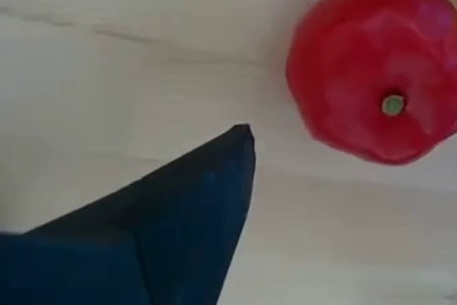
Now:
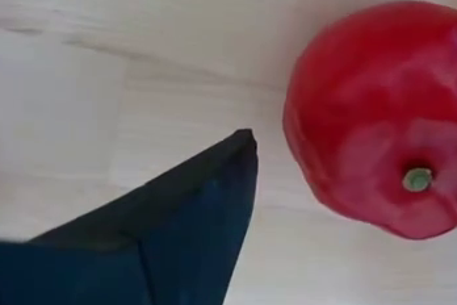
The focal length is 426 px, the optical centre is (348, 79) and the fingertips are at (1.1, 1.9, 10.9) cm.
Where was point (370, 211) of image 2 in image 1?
[355, 137]
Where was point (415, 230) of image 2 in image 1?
[393, 152]
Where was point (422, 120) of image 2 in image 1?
[393, 56]
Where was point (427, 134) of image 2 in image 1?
[398, 68]
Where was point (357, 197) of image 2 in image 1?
[344, 126]
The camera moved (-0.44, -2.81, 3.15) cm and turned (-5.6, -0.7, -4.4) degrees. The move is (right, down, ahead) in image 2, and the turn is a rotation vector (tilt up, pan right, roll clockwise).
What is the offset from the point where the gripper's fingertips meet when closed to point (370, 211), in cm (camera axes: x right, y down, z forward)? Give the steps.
In image 1: (355, 137)
Lens distortion: small
Corrected for the turn = (355, 137) rotated by (5.6, 0.7, 4.4) degrees = (357, 96)
Shift in y = 96 - 211 = -115 px
Pixels from centre = 96 - 79 = 17 px
Depth = (focal length * move down - pixels from centre * move ahead) / shift = (426 * (-2.81) - 17 * 3.15) / (-115) = (-1197.06 - 53.55) / (-115) = -1250.61 / (-115) = 10.9 cm
Right of the camera = (x - centre x) * depth / focal length = (370 - 348) * 10.9 / 426 = 0.6 cm
Down from the camera = (y - centre y) * depth / focal length = (211 - 79) * 10.9 / 426 = 3.4 cm
Offset = (right, down, depth) - fingertips = (0.6, 3.4, 10.9) - (1.1, 1.9, 10.9) = (-0.5, 1.5, 0.0) cm
Would closing now pinch that exact spot? maybe
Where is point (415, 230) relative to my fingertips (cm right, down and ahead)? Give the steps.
In image 1: (393, 152)
Lens distortion: small
Corrected for the turn = (393, 152) rotated by (5.6, 0.7, 4.4) degrees = (394, 113)
Shift in y = 113 - 230 = -117 px
Pixels from centre = 113 - 79 = 34 px
Depth = (focal length * move down - pixels from centre * move ahead) / shift = (426 * (-2.81) - 34 * 3.15) / (-117) = (-1197.06 - 107.1) / (-117) = -1304.16 / (-117) = 11.1 cm
Right of the camera = (x - centre x) * depth / focal length = (415 - 348) * 11.1 / 426 = 1.7 cm
Down from the camera = (y - centre y) * depth / focal length = (230 - 79) * 11.1 / 426 = 3.9 cm
Offset = (right, down, depth) - fingertips = (1.7, 3.9, 11.1) - (1.1, 1.9, 10.9) = (0.6, 2.0, 0.2) cm
Would closing now pinch that exact spot? no
